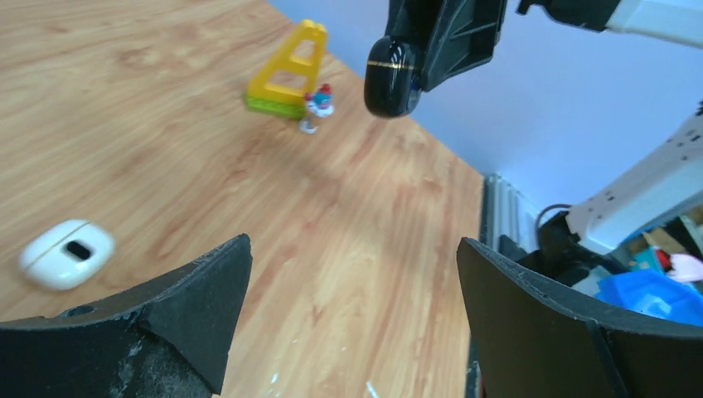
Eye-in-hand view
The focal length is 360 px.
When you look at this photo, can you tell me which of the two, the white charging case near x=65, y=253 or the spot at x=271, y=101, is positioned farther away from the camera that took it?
The spot at x=271, y=101
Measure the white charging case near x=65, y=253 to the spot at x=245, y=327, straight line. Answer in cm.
~15.1cm
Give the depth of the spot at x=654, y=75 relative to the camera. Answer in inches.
~24.9in
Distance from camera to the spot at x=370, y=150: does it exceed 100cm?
Nope
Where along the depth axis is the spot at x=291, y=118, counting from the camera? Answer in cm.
~53.4cm
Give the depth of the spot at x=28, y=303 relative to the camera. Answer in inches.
~9.9in
